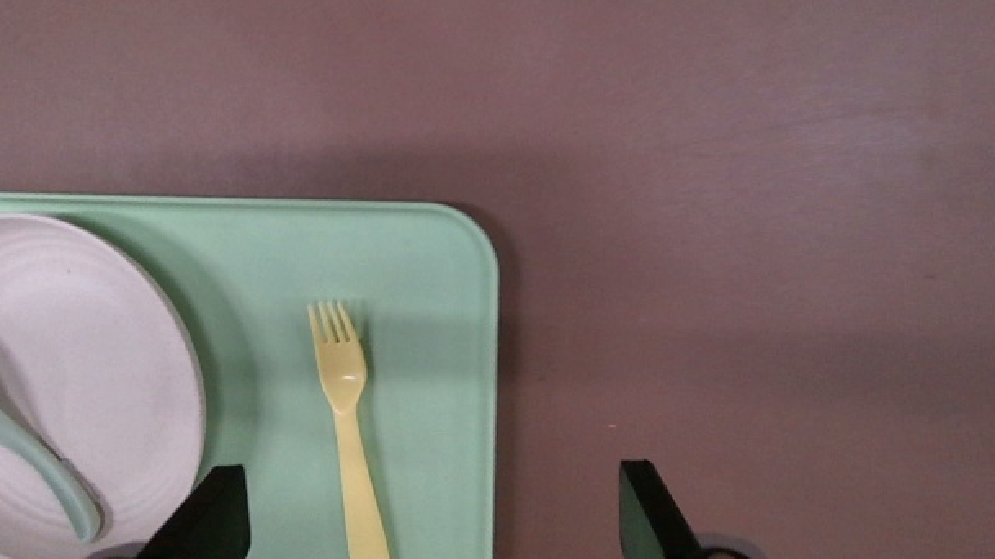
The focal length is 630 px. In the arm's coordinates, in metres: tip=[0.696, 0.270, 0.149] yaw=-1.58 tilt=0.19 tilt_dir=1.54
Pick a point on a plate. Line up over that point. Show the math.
Plate: pixel (62, 353)
Spot straight below the gripper: (510, 329)
Gap right in the image ≈ -0.247 m
Gap up in the image ≈ -0.020 m
Image right, in the arm's axes = (cos(yaw), sin(yaw)) = (cos(-1.58), sin(-1.58)) = (-0.009, -1.000)
Image up, in the arm's axes = (-sin(yaw), cos(yaw)) = (1.000, -0.009)
Move = gap right × image right + gap up × image up = -0.247 × (-0.009, -1.000) + (-0.020) × (1.000, -0.009) = (-0.018, 0.247) m
Goal = tip + move = (0.696, 0.270) + (-0.018, 0.247) = (0.678, 0.517) m
Length of the move = √((-0.018)² + 0.247²) = 0.248 m
Lined up before the move (within 0.02 m)? 0.248 ≥ 0.02, so no
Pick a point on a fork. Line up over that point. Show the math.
Fork: pixel (352, 450)
Spot straight below the gripper: (510, 329)
Gap right in the image ≈ -0.081 m
Gap up in the image ≈ -0.065 m
Image right, in the arm's axes = (cos(yaw), sin(yaw)) = (cos(-1.58), sin(-1.58)) = (-0.009, -1.000)
Image up, in the arm's axes = (-sin(yaw), cos(yaw)) = (1.000, -0.009)
Move = gap right × image right + gap up × image up = -0.081 × (-0.009, -1.000) + (-0.065) × (1.000, -0.009) = (-0.064, 0.082) m
Goal = tip + move = (0.696, 0.270) + (-0.064, 0.082) = (0.632, 0.352) m
Length of the move = √((-0.064)² + 0.082²) = 0.104 m
Lined up before the move (within 0.02 m)? 0.104 ≥ 0.02, so no
